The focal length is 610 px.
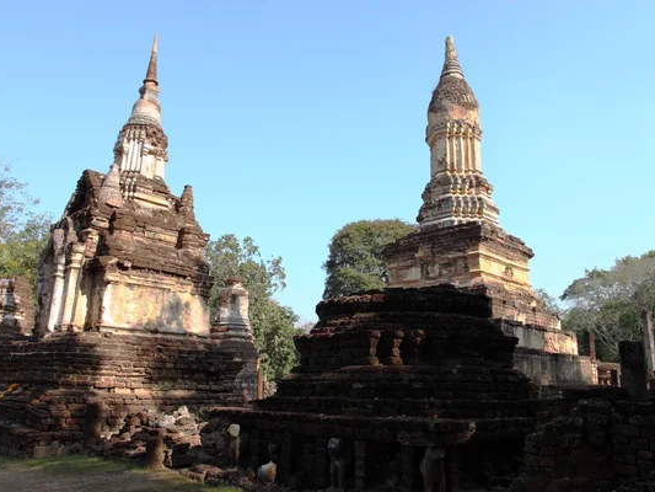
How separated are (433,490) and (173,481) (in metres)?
4.30

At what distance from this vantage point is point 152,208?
18.7 metres

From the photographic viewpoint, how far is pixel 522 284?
749 inches

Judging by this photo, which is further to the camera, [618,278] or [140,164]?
[618,278]

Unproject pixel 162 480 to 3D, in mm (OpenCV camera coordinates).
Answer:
(-2521, 3586, 9346)

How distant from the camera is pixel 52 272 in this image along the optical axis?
1696cm

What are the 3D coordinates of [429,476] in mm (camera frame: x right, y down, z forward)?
(1163, 2628, 6919)

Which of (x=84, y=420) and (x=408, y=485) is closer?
(x=408, y=485)

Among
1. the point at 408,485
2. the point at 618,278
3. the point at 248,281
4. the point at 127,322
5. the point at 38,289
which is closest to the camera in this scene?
the point at 408,485

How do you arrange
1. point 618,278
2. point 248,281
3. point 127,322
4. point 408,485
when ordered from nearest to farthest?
point 408,485, point 127,322, point 248,281, point 618,278

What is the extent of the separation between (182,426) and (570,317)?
38.1 m

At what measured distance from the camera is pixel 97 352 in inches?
558

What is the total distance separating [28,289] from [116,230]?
860 centimetres

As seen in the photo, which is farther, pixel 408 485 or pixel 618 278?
pixel 618 278

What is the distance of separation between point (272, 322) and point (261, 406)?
21.0 meters

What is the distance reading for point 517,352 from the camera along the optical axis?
14449 mm

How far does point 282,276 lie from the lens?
36476 mm

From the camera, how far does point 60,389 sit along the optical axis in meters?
13.5

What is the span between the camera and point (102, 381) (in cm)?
1387

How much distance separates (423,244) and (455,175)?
2.81 metres

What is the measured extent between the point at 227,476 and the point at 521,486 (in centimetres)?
449

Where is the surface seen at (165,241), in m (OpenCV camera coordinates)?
(-4.65, -0.12, 17.52)

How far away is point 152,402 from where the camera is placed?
14.4 m
